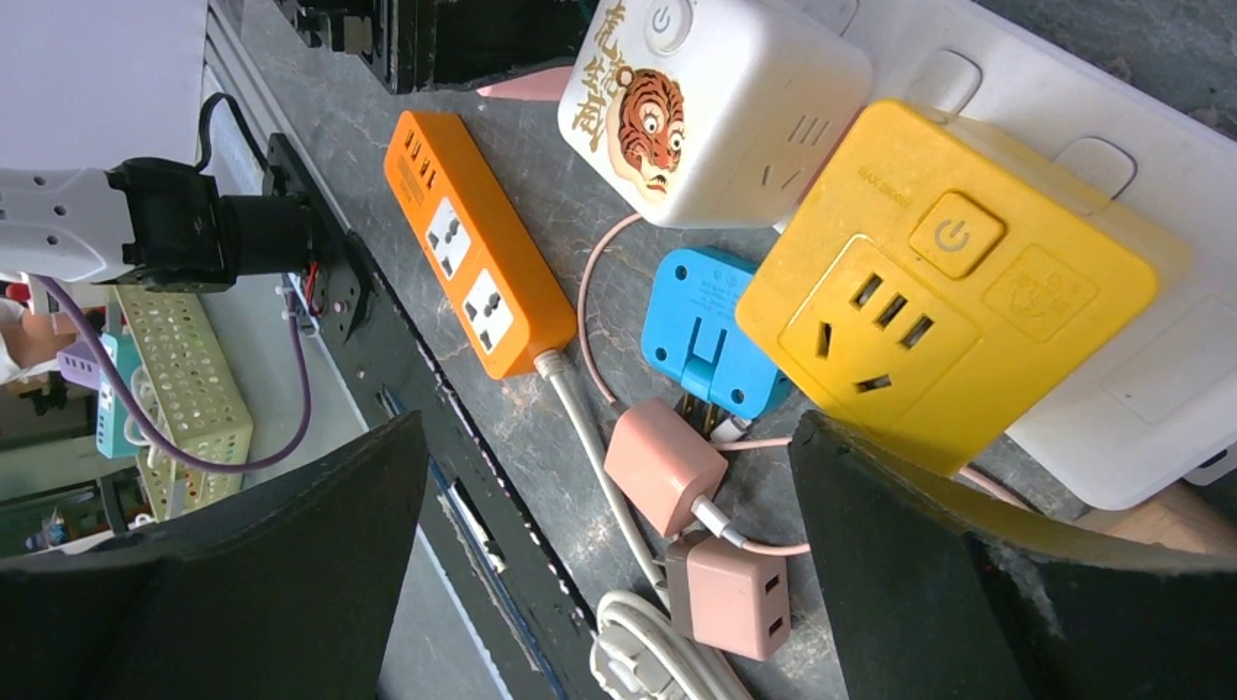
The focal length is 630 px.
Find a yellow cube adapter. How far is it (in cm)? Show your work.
Pixel: (960, 269)
Opposite edges: (807, 199), (1070, 371)
Apparent size = √((1070 - 807)² + (371 - 199)²) = 314 px
Physical size ≈ 5.7 cm
Depth = focal length · physical size / apparent size = 630 · 5.7 / 314 = 11.4 cm
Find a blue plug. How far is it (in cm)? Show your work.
Pixel: (698, 349)
Opposite edges: (681, 250), (729, 412)
Apparent size = √((729 - 681)² + (412 - 250)²) = 169 px
Physical size ≈ 6.7 cm
Depth = focal length · physical size / apparent size = 630 · 6.7 / 169 = 25.0 cm
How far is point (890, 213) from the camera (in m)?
0.12
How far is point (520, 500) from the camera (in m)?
0.39
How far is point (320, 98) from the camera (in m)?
0.49
